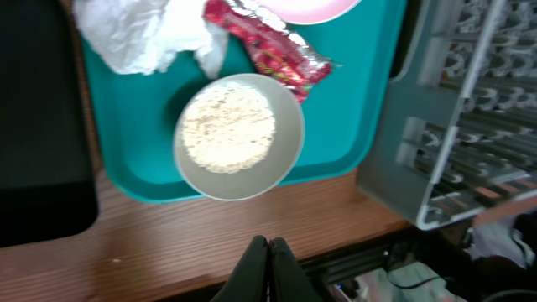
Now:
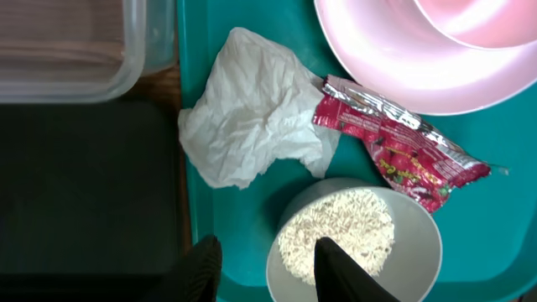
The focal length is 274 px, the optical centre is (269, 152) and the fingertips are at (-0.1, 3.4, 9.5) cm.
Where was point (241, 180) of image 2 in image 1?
[144, 68]
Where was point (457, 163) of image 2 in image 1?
[313, 63]
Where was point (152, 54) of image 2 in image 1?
out of view
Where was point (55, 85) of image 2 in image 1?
out of view
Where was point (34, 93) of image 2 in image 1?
out of view
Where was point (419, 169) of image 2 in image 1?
[288, 71]
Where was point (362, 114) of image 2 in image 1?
[243, 16]
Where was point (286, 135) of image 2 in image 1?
[181, 27]
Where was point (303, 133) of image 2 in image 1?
[196, 26]
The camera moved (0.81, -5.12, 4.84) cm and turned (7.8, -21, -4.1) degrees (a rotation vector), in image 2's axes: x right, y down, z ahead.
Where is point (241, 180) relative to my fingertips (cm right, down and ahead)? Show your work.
Match in image 1: (144, 68)
Lens distortion: small
Without the rotation = (144, 68) rotated by (-7.8, 21, 4.1) degrees = (258, 109)
Disparity in y = 109 − 180 = -71 px
Pixels from centre = 109 − 152 = -43 px
Depth = (focal length × move down − pixels from centre × move ahead) / disparity = (274 × (-5.12) − (-43) × 4.84) / (-71) = (-1402.88 − (-208.12)) / (-71) = -1194.76 / (-71) = 16.8 cm
Right of the camera = (x − centre x) × depth / focal length = (241 − 269) × 16.8 / 274 = -1.7 cm
Down from the camera = (y − centre y) × depth / focal length = (180 − 152) × 16.8 / 274 = 1.7 cm
Offset = (right, down, depth) − fingertips = (-1.7, 1.7, 16.8) − (-0.1, 3.4, 9.5) = (-1.6, -1.7, 7.3) cm
Is that point where the fingertips would close? no
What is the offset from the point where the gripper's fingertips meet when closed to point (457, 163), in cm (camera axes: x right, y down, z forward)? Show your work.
Match in image 1: (313, 63)
Lens distortion: small
Without the rotation = (313, 63) rotated by (-7.8, 21, 4.1) degrees = (430, 101)
Disparity in y = 101 − 163 = -62 px
Pixels from centre = 101 − 152 = -51 px
Depth = (focal length × move down − pixels from centre × move ahead) / disparity = (274 × (-5.12) − (-51) × 4.84) / (-62) = (-1402.88 − (-246.84)) / (-62) = -1156.04 / (-62) = 18.6 cm
Right of the camera ≈ 13.0 cm
Down from the camera ≈ 0.8 cm
Offset = (right, down, depth) − fingertips = (13.0, 0.8, 18.6) − (-0.1, 3.4, 9.5) = (13.1, -2.6, 9.1) cm
Is that point where the fingertips would close? no
